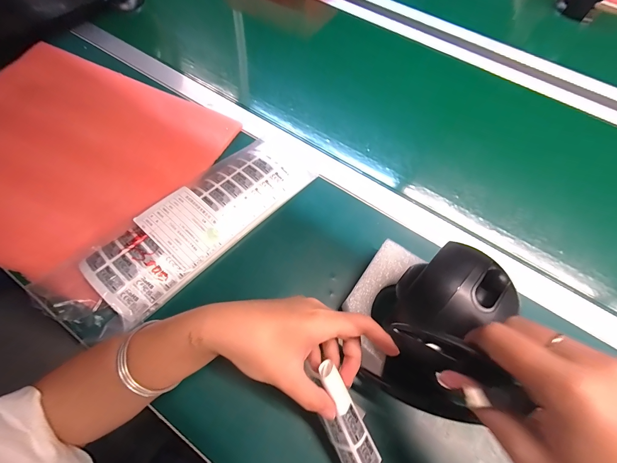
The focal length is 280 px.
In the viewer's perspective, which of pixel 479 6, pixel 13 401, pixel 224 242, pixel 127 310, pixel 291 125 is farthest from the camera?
pixel 479 6

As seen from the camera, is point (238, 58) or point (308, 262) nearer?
point (308, 262)

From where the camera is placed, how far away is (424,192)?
0.429 m

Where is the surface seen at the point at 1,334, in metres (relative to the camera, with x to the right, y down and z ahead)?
(-1.254, 0.419, 1.140)

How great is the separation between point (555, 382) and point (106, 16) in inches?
34.65

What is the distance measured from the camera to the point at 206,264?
0.347 meters

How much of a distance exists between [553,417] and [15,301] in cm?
161.7

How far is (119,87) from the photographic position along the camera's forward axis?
50.2 cm

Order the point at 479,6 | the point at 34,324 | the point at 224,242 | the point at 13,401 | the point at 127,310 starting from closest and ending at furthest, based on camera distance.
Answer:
1. the point at 13,401
2. the point at 127,310
3. the point at 224,242
4. the point at 479,6
5. the point at 34,324

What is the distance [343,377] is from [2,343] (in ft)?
5.367

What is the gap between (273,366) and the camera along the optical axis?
0.208 meters

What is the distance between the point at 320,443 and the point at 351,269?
0.189 m

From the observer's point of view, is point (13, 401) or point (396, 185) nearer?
point (13, 401)

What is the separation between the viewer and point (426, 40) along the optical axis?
0.748 m

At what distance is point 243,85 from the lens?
43.84 inches

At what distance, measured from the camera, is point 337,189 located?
0.413 metres

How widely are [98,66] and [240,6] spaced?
0.598 metres

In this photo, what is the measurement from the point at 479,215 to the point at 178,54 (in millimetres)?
998

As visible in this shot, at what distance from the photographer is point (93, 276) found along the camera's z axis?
0.301 metres

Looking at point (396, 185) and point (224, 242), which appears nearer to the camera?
point (224, 242)

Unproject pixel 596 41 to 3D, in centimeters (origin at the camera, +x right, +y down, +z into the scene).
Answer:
(91.5, -60.3, 88.8)

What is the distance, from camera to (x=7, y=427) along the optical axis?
211mm

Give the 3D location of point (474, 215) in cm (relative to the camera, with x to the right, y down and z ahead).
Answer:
(24.2, -2.3, 40.6)
